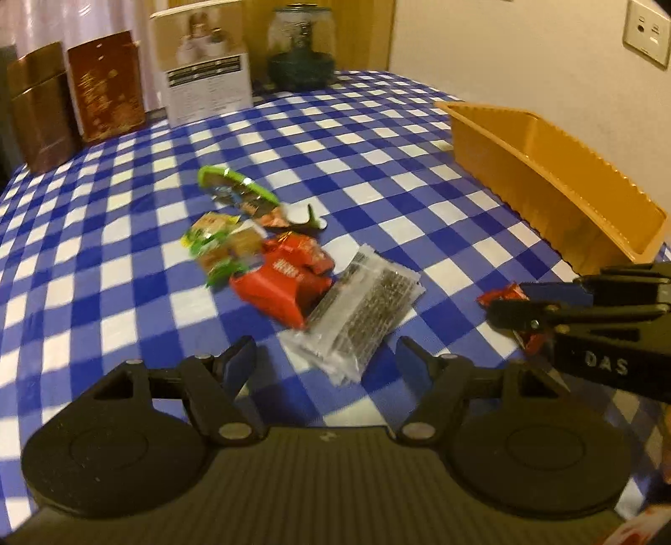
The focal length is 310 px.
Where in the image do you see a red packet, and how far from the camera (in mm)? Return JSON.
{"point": [281, 281], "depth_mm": 164}

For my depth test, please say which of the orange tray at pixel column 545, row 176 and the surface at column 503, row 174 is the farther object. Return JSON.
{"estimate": "surface at column 503, row 174"}

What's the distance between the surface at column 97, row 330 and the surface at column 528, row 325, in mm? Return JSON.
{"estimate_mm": 263}

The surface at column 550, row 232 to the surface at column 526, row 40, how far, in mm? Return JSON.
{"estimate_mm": 409}

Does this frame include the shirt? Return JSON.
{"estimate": false}

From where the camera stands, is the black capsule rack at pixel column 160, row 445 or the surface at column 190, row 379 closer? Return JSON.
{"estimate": null}

